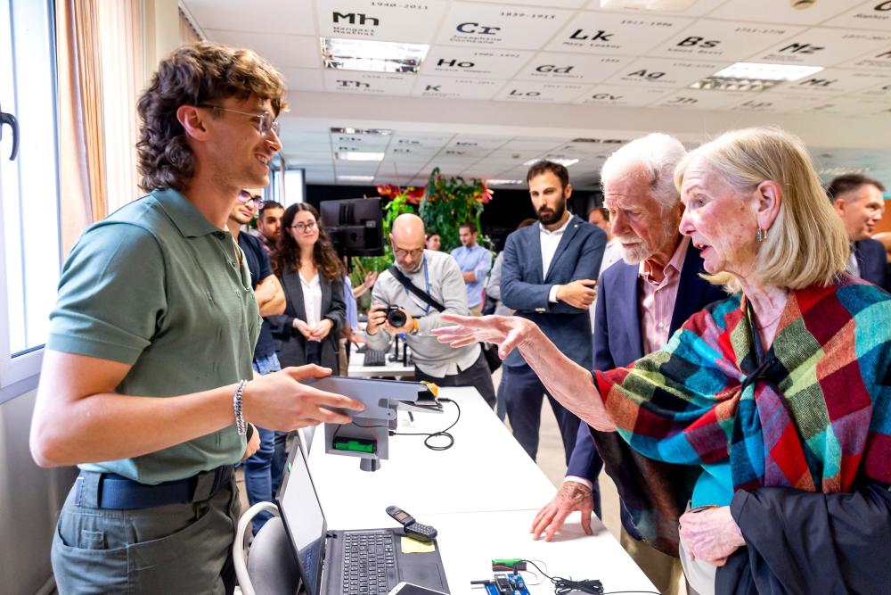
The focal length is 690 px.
Width across the man in gray suit at [549, 297], please. In cm, please. Roughly is fine. Say it as you would aloud.
Answer:
Forty-seven centimetres.
Please report the distance between the lens and the man in gray suit at [549, 297]. In cm, please. Roughly is fine. Say it as you would aloud.
Answer:
Three hundred forty-three centimetres.
